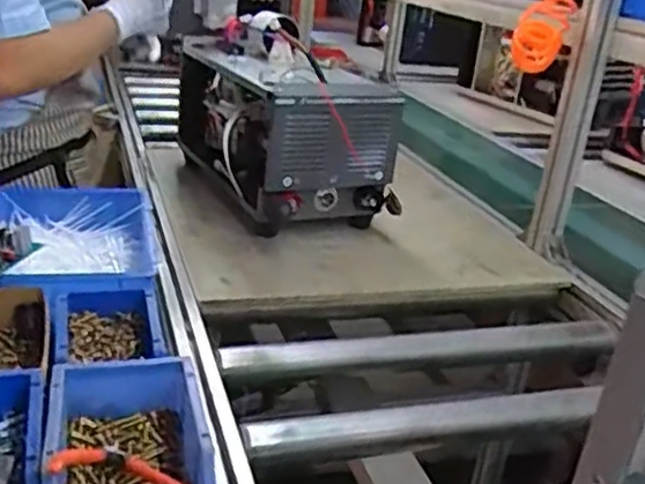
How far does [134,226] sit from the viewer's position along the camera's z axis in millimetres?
1011

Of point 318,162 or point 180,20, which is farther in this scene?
point 180,20

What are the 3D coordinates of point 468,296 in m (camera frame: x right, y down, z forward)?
(0.219, 0.081, 1.096)

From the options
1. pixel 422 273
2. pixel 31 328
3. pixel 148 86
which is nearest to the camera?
pixel 31 328

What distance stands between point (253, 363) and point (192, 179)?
0.59m

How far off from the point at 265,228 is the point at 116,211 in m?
0.27

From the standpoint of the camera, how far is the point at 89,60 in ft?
3.35

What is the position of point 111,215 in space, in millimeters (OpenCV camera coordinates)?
(-293, -37, 999)

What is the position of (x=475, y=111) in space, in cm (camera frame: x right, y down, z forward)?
(53.8, -45.9, 254.6)

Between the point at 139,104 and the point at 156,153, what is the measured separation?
455 mm

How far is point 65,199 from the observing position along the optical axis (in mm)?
1008

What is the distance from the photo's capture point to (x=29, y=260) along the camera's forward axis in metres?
0.81

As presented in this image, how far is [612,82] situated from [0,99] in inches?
70.63

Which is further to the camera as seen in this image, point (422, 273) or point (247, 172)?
point (247, 172)

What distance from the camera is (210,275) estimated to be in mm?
1059

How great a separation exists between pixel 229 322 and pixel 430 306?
304mm

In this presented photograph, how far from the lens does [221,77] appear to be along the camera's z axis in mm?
1247

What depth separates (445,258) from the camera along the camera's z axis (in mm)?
1223

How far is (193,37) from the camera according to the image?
144.2 centimetres

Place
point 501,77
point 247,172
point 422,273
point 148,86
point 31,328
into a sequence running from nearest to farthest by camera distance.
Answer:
1. point 31,328
2. point 422,273
3. point 247,172
4. point 148,86
5. point 501,77

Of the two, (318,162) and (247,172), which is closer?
(318,162)

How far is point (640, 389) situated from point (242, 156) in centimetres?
112.6

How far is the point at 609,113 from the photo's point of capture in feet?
7.44
